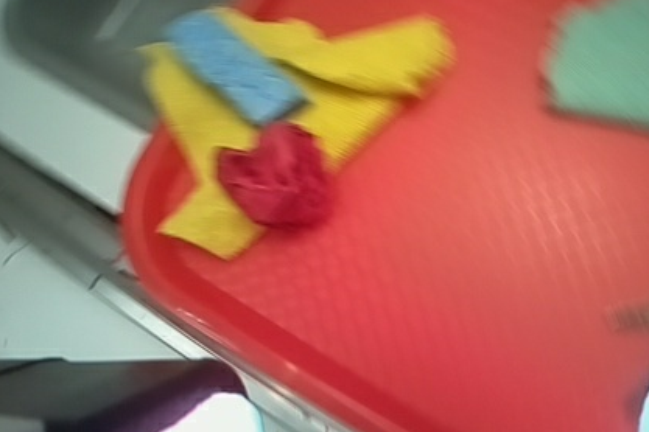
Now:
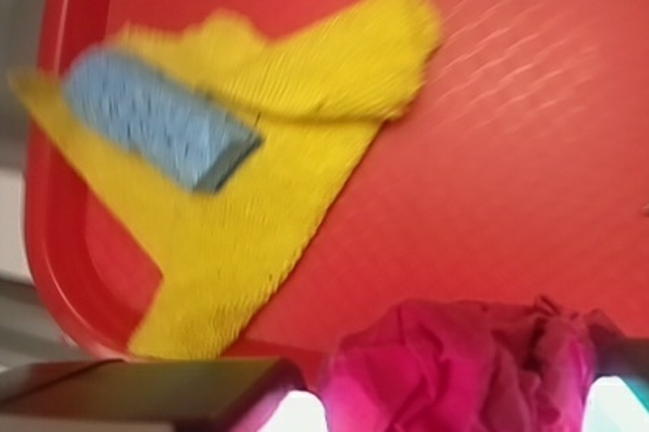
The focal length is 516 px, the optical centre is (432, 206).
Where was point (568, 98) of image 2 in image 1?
[568, 208]
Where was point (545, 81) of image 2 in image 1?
[554, 190]
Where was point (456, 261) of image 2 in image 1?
[444, 302]
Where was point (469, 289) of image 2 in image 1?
[446, 328]
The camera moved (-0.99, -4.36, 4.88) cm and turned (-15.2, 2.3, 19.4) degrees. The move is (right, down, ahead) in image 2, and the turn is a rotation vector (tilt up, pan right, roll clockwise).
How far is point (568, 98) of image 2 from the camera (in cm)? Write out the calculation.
Match in image 1: (568, 208)
Lens distortion: small
With the camera's turn undone = (568, 208) rotated by (15.2, -2.3, -19.4) degrees = (521, 27)
Disparity in y = 27 − 98 = -71 px
Pixels from centre = 27 − 206 = -179 px
Depth = (focal length × move down − pixels from centre × move ahead) ÷ disparity = (516 × (-4.36) − (-179) × 4.88) ÷ (-71) = (-2249.76 − (-873.52)) ÷ (-71) = -1376.24 ÷ (-71) = 19.4 cm
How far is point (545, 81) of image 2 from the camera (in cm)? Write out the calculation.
Match in image 1: (554, 190)
Lens distortion: small
With the camera's turn undone = (554, 190) rotated by (15.2, -2.3, -19.4) degrees = (502, 13)
Disparity in y = 13 − 81 = -68 px
Pixels from centre = 13 − 206 = -193 px
Depth = (focal length × move down − pixels from centre × move ahead) ÷ disparity = (516 × (-4.36) − (-193) × 4.88) ÷ (-68) = (-2249.76 − (-941.84)) ÷ (-68) = -1307.92 ÷ (-68) = 19.2 cm
